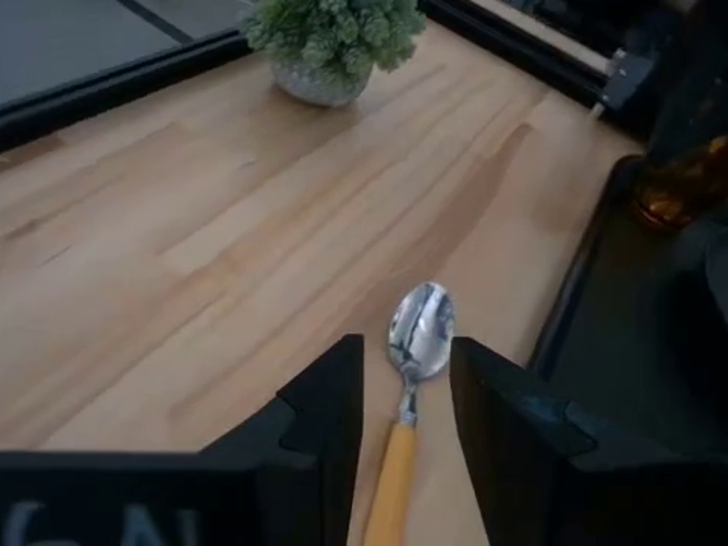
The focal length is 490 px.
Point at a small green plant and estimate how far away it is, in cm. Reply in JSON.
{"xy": [340, 35], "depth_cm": 36.2}
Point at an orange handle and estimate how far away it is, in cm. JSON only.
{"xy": [390, 501], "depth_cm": 24.9}
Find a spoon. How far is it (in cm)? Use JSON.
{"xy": [420, 326], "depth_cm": 30.5}
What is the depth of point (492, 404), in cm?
7.9
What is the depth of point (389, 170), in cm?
42.6
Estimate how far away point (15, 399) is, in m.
0.236
